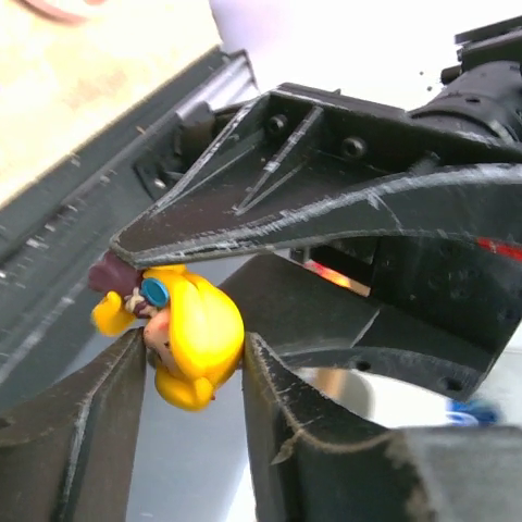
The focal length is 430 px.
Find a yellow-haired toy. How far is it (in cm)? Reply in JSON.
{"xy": [195, 331], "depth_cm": 12.4}
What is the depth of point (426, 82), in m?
0.687
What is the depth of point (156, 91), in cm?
54.3
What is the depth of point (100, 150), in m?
0.455
